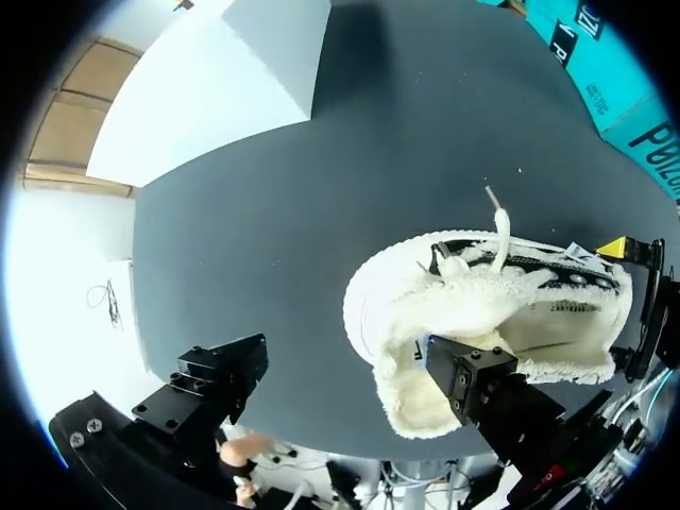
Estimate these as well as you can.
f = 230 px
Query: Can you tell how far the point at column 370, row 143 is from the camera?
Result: 17.1 cm
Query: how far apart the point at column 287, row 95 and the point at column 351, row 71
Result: 8.8 cm
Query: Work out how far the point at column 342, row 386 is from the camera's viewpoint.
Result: 18.1 cm
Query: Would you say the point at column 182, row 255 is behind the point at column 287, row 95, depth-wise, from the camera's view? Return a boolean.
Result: true
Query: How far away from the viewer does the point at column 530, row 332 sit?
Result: 12.7 cm
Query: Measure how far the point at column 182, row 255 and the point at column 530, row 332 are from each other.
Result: 37.5 cm
